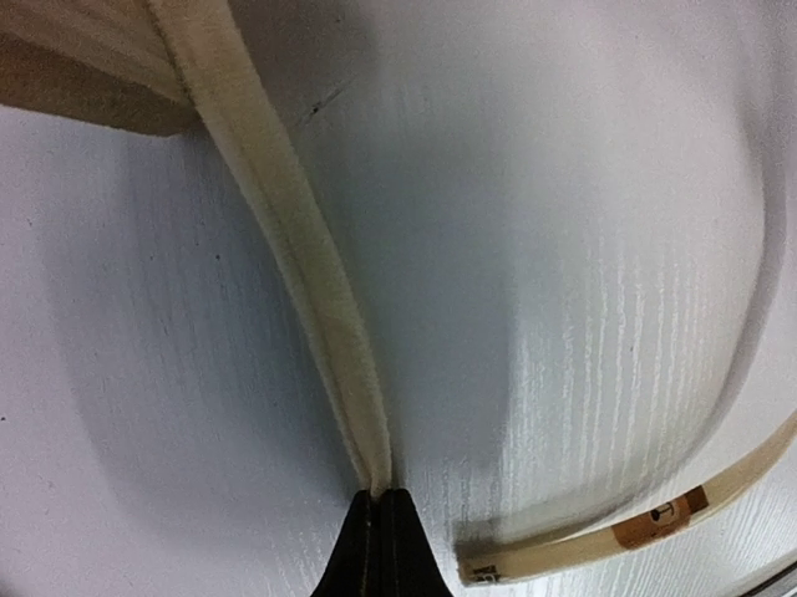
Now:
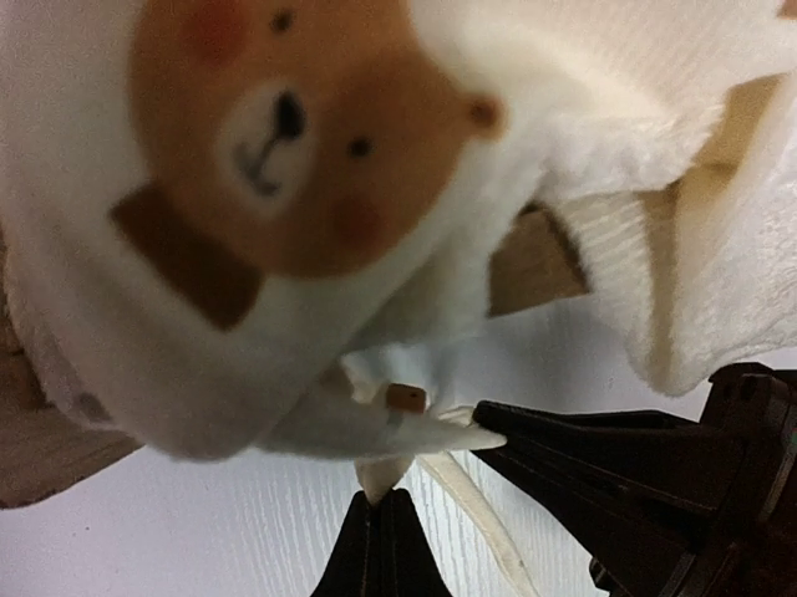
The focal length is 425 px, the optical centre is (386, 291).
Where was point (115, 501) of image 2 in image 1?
[25, 365]
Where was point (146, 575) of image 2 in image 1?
[85, 489]
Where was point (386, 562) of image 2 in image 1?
on the gripper
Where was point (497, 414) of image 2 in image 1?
moved
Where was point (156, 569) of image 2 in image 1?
[97, 480]
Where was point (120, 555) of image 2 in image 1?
[46, 457]
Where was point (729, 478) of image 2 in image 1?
out of view
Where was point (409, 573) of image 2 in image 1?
on the gripper
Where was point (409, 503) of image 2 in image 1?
on the gripper
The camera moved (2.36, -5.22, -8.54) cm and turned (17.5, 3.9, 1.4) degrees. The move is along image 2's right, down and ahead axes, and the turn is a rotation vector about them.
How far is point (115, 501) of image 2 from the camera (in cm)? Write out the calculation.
Same point in image 1: (25, 365)
Lens distortion: too large to triangulate
Depth by eye ≈ 15.4 cm
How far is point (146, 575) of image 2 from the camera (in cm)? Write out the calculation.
Same point in image 1: (85, 489)
Lens distortion: too large to triangulate
Depth by eye ≈ 15.2 cm
